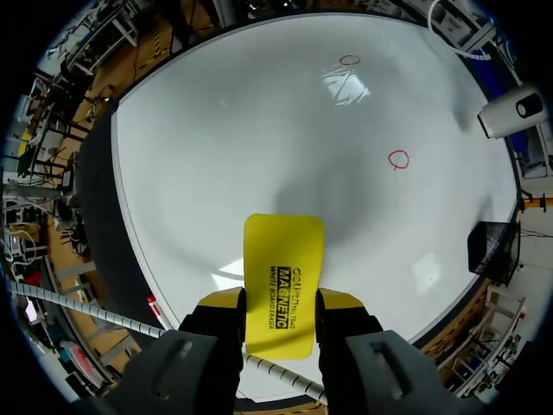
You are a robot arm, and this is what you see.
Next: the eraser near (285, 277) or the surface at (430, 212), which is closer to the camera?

eraser near (285, 277)

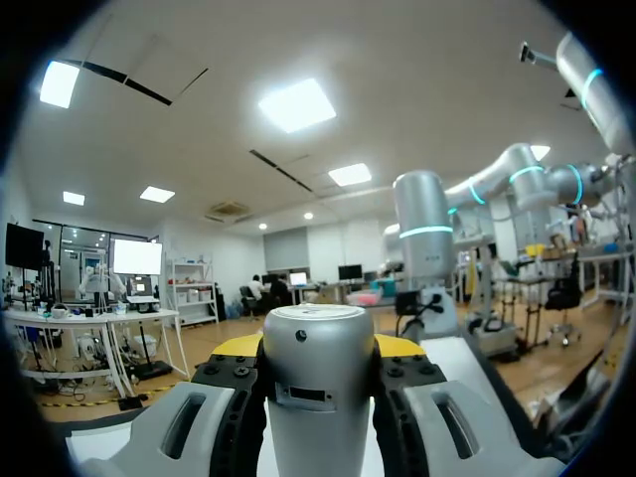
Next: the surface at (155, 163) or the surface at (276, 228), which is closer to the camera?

surface at (155, 163)

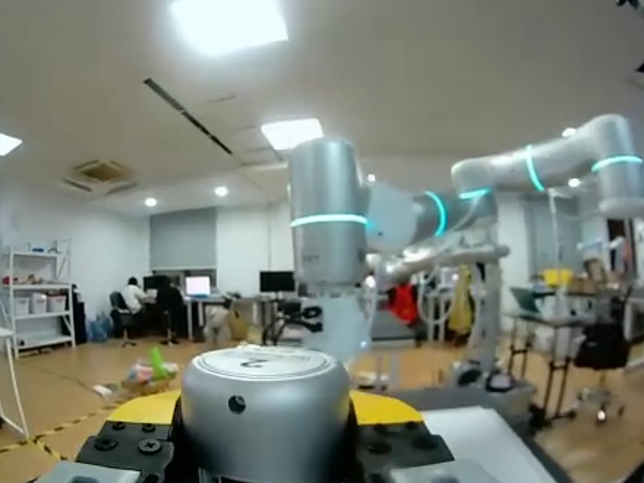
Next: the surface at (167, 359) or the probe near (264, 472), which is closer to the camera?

probe near (264, 472)

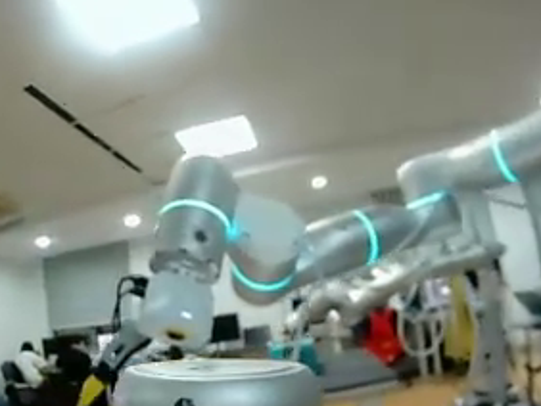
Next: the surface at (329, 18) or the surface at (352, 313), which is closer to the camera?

surface at (352, 313)

